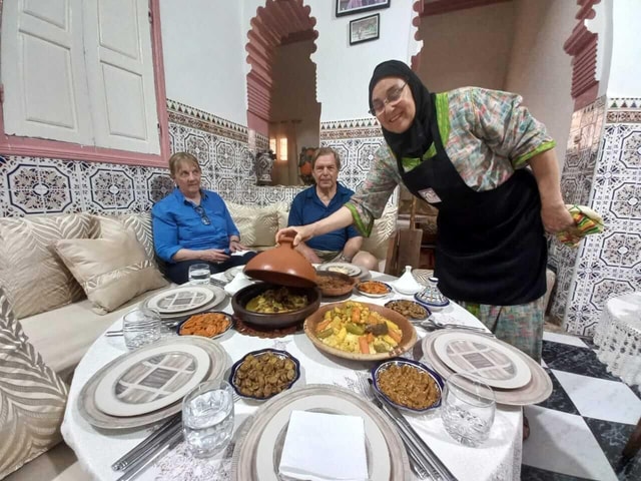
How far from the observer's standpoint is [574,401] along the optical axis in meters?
1.53

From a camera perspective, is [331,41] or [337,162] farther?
[331,41]

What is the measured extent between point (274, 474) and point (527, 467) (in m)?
1.37

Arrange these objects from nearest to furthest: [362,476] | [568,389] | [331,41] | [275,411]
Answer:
[362,476] → [275,411] → [568,389] → [331,41]

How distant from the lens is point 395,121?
3.31ft

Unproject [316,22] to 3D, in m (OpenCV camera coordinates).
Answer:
(-0.04, -2.18, 2.68)

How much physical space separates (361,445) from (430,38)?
6.24 m

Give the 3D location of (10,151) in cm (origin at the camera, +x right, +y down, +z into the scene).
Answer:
(-169, -48, 146)

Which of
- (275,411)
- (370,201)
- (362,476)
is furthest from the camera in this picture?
(370,201)

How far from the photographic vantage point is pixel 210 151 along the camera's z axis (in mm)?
2705

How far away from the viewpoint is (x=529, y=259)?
1114 mm

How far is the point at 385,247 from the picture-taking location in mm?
2410

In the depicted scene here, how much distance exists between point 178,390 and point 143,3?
274 cm

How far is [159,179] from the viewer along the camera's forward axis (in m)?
2.25

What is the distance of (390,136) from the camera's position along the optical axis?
109 cm

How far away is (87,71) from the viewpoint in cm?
175

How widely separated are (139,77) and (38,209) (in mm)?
1188

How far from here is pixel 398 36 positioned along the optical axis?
2.45 m

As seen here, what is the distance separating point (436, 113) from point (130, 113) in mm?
2161

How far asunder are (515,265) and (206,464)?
48.4 inches

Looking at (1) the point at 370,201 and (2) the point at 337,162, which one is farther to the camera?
(2) the point at 337,162

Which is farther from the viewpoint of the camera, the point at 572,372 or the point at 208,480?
the point at 572,372

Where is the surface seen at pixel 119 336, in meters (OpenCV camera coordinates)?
(-0.64, 0.30, 0.85)
